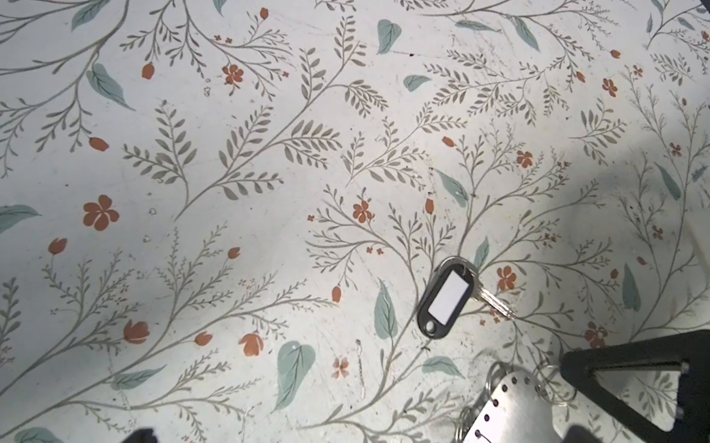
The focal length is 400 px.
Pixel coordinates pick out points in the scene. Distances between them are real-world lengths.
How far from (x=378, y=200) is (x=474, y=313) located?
91 mm

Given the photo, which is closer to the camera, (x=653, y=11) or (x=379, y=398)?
(x=379, y=398)

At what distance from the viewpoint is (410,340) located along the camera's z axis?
241mm

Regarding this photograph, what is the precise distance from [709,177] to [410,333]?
1.072ft

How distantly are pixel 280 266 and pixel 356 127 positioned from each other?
0.332 ft

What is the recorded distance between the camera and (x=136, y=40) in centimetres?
24.2

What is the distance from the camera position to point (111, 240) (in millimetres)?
209

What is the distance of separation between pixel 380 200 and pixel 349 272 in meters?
0.049

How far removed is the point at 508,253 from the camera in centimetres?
27.8

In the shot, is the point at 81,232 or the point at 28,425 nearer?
the point at 28,425

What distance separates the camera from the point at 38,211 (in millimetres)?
203

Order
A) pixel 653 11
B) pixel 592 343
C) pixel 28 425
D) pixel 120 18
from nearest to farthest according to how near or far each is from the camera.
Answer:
1. pixel 28 425
2. pixel 120 18
3. pixel 592 343
4. pixel 653 11

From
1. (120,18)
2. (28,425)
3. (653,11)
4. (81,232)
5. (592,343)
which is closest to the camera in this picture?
(28,425)

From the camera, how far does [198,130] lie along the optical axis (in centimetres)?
23.8

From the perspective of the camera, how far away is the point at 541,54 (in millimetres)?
342

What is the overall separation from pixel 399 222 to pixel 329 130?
7.2 cm

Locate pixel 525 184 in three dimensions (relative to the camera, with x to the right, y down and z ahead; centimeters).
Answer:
(12.6, -2.6, 29.9)

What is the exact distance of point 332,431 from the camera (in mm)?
215

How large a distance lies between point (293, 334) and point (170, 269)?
2.86 inches

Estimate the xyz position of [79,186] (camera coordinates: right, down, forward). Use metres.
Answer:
(-0.143, -0.017, 0.212)

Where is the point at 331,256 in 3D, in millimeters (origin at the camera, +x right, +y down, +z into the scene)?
(-14, 19, 241)

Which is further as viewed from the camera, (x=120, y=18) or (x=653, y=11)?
(x=653, y=11)

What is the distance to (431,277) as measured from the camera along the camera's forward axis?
0.256 m
